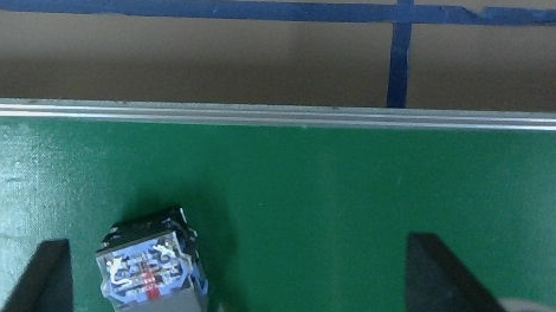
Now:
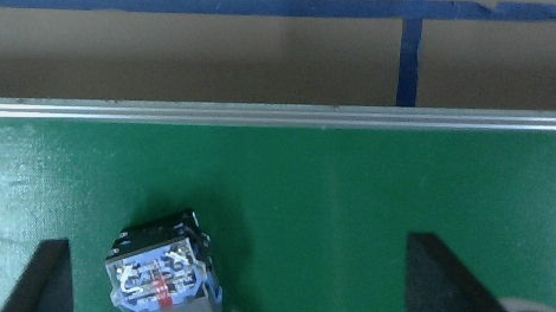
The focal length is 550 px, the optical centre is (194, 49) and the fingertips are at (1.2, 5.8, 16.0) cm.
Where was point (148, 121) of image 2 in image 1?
[139, 120]
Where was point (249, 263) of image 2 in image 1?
[235, 257]
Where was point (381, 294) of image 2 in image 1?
[372, 292]
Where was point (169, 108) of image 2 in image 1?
[163, 108]
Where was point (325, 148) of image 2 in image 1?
[317, 147]
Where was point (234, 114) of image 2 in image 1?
[226, 114]
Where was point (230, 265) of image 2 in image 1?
[216, 259]
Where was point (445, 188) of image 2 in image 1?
[441, 188]
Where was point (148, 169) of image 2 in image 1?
[138, 166]
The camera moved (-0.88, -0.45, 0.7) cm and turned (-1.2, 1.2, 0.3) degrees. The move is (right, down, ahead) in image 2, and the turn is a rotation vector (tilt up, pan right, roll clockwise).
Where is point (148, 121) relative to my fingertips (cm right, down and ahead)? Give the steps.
Same point in image 1: (139, 120)
Lens distortion: small
With the camera's turn undone = (139, 120) rotated by (1.2, -1.2, -0.3) degrees = (128, 109)
Parallax in x = 128 - 148 = -20 px
Pixels from centre = 128 - 194 = -66 px
Depth = (focal length × move right - pixels from centre × move ahead) / parallax = (550 × (-0.88) - (-66) × 0.7) / (-20) = (-484 - (-46.2)) / (-20) = -437.8 / (-20) = 21.9 cm
Right of the camera = (x - centre x) × depth / focal length = (148 - 194) × 21.9 / 550 = -1.8 cm
Down from the camera = (y - centre y) × depth / focal length = (121 - 49) × 21.9 / 550 = 2.9 cm
From the fingertips = (right, down, depth) - fingertips = (-1.8, 2.9, 21.9) - (1.2, 5.8, 16.0) = (-3.0, -2.9, 5.9) cm
Would closing now pinch that exact spot? no
